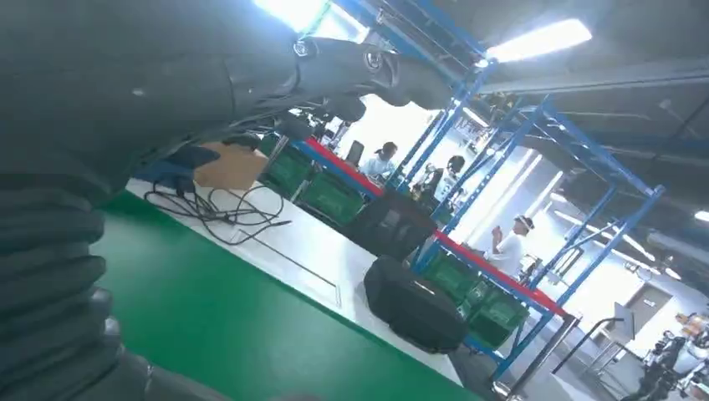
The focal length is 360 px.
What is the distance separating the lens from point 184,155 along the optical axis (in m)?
0.797

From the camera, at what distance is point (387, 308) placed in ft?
2.754

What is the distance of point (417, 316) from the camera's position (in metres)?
0.826

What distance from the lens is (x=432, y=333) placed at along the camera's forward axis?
826 mm

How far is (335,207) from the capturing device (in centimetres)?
234.7

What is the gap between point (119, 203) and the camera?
23.49 inches

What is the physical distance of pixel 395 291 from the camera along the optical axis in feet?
2.759
